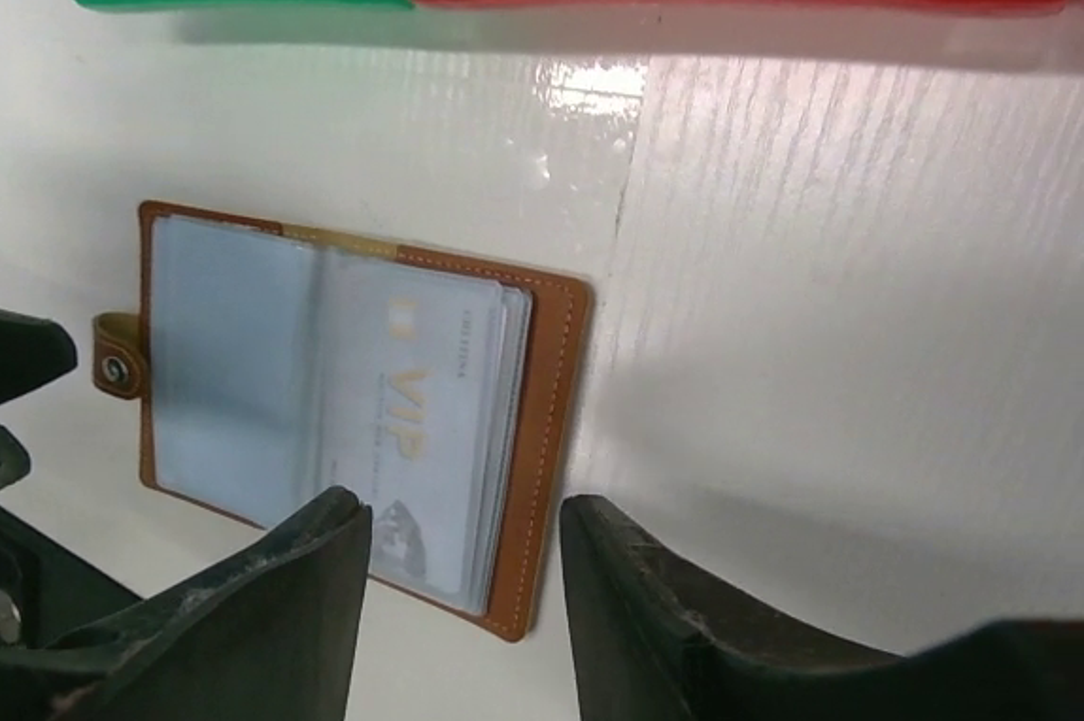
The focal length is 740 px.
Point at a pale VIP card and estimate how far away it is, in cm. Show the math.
Location: (406, 333)
Edges: (387, 578), (415, 270)
Size in pixels = sqrt((415 - 387)**2 + (578 - 270)**2) = 309 px
Real size ~ 9.3 cm
Distance = focal length * real size / size in pixels = 740 * 9.3 / 309 = 22.3 cm
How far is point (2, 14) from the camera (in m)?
0.287
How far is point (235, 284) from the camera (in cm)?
23.2
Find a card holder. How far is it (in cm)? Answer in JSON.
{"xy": [125, 336], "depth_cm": 25.6}
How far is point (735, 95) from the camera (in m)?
0.158
